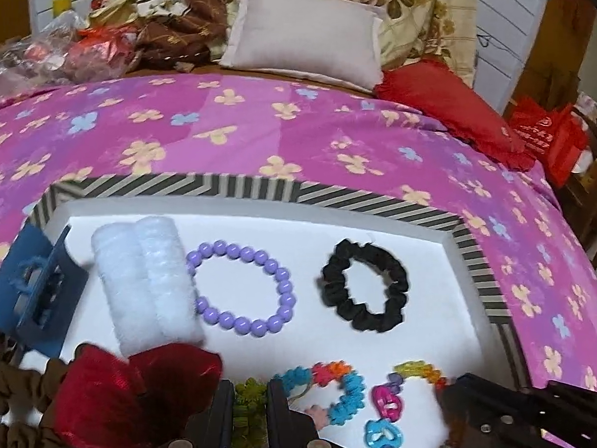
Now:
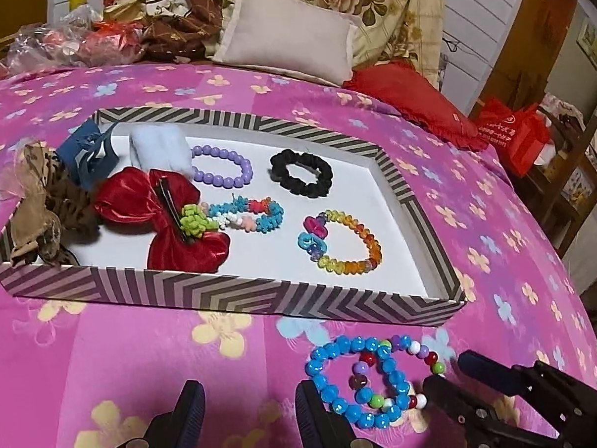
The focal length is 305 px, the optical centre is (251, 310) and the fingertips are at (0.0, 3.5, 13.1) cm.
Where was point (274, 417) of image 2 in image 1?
out of view
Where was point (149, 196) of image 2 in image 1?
[130, 418]
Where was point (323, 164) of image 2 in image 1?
[394, 265]
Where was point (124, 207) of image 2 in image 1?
[98, 444]
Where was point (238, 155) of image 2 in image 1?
[270, 258]
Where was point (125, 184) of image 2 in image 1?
[92, 399]
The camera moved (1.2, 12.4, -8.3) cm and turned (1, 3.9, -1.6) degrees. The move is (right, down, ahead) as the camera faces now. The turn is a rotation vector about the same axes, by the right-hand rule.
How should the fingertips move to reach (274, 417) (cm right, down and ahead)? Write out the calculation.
Same point in image 1: out of view, so can't triangulate
Depth: about 16.0 cm
Right of the camera: about 1.3 cm
Down from the camera: about 5.8 cm
From the fingertips = (right, down, depth) - fingertips = (1.3, 5.8, 16.0) - (0.0, 3.5, 13.1) = (1.3, 2.3, 2.9) cm
If I closed now, would that point be between the fingertips? no
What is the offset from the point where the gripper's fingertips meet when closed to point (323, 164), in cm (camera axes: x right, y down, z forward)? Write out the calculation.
Same point in image 1: (394, 265)
Lens distortion: too large to triangulate
Depth: about 27.9 cm
Right of the camera: about 7.3 cm
Down from the camera: about -14.9 cm
From the fingertips = (right, down, depth) - fingertips = (7.3, -14.9, 27.9) - (0.0, 3.5, 13.1) = (7.3, -18.4, 14.8) cm
If I closed now, would that point be between the fingertips? no
